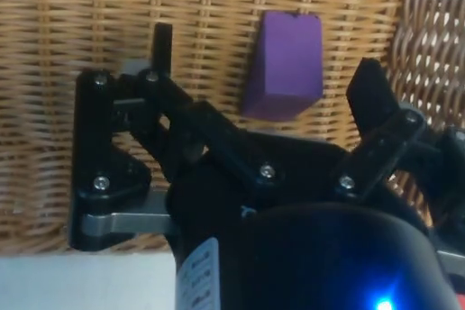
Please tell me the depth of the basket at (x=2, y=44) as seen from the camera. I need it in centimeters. Approximately 26.8 centimeters.
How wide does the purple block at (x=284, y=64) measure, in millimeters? Approximately 37 millimeters.
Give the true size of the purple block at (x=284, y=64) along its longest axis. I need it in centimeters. Best guess, 5.8 centimeters.
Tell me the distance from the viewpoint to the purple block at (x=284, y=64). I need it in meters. The purple block at (x=284, y=64) sits about 0.269 meters away.
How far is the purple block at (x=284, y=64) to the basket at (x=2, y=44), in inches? Estimated: 5.4 inches.
